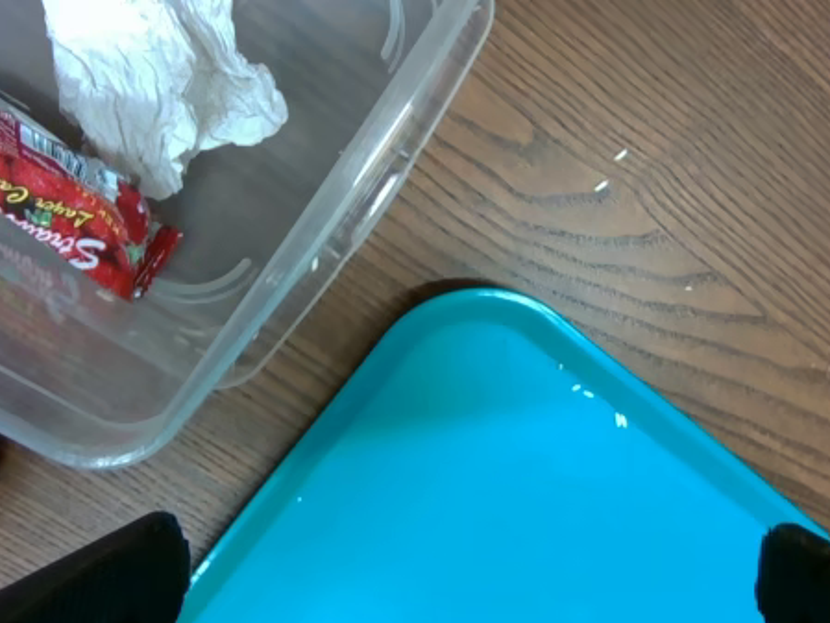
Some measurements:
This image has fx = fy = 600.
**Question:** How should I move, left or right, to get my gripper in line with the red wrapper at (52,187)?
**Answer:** The answer is left.

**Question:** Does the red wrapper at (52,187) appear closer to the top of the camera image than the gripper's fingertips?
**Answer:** Yes.

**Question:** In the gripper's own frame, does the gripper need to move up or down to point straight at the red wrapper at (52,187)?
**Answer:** Move up.

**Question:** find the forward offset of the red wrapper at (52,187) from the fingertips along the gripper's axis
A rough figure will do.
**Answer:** Still 12cm.

